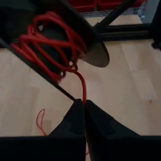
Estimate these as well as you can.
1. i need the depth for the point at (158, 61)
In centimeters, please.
about 44.4 centimeters
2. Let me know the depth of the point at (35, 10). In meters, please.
about 0.096 meters
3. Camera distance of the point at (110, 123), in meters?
about 0.070 meters
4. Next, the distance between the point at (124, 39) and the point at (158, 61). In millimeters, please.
about 136 millimeters
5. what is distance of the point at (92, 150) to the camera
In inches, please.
about 3.2 inches
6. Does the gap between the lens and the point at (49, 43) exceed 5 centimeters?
yes
